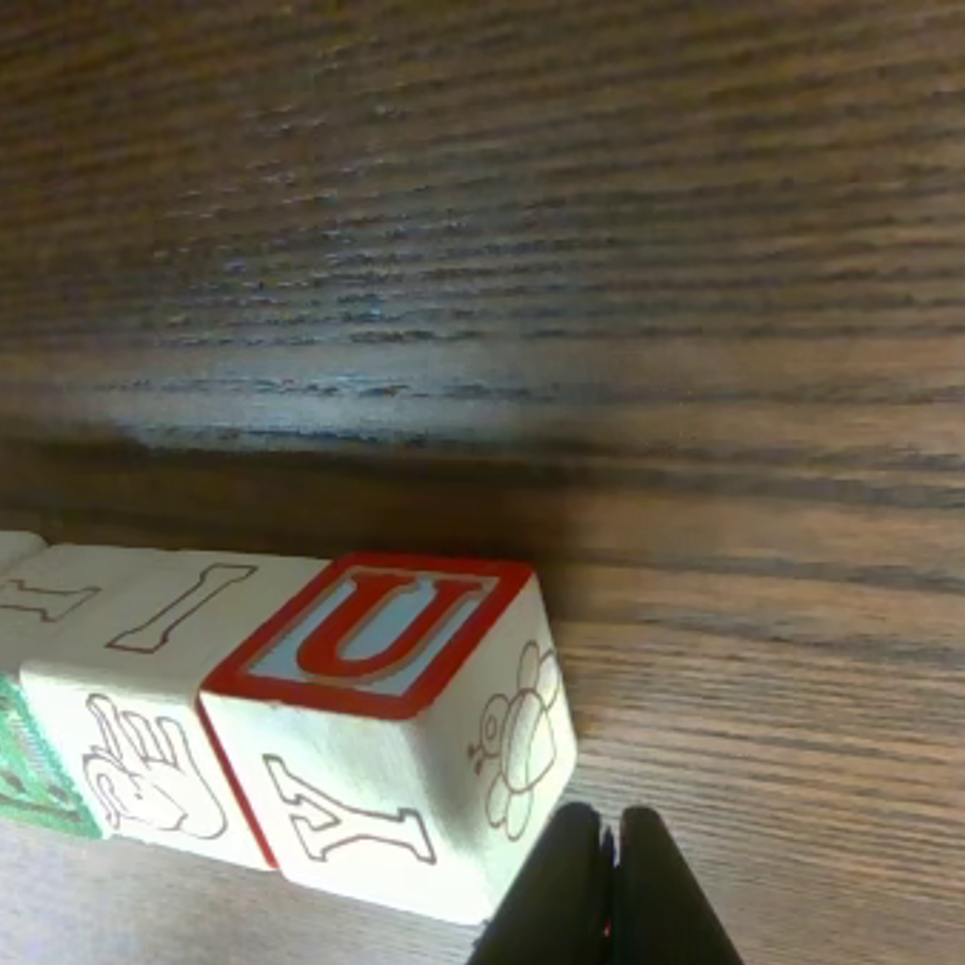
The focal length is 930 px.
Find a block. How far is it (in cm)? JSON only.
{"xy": [386, 700], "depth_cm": 9.4}
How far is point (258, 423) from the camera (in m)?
0.122
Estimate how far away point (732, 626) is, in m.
0.109
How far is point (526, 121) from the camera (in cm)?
8.9
